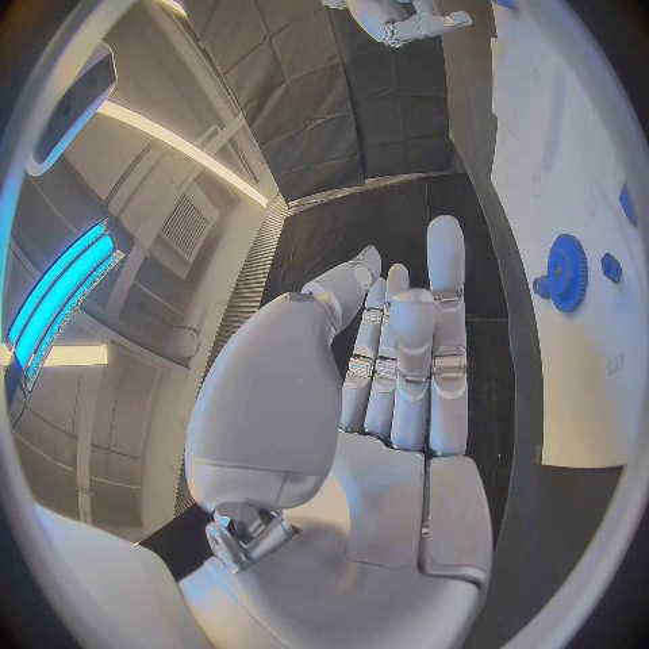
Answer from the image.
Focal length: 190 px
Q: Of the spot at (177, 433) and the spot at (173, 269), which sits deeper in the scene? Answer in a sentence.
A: I'd go with the spot at (173, 269).
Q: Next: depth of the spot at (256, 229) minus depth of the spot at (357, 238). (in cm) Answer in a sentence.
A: My estimate is 66.8 centimetres.
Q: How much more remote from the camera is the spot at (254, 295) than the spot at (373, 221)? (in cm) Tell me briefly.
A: 23.1 centimetres farther.
